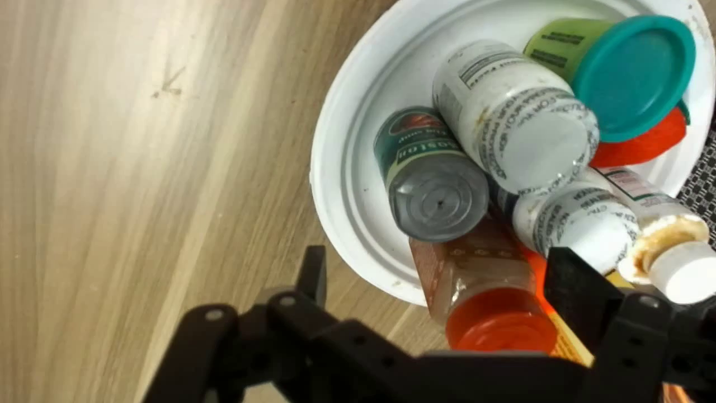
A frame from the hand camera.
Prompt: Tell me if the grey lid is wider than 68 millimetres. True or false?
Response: False

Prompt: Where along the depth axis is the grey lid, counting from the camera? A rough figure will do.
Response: 173 millimetres

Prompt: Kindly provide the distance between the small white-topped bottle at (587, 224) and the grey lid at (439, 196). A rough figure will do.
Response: 60 millimetres

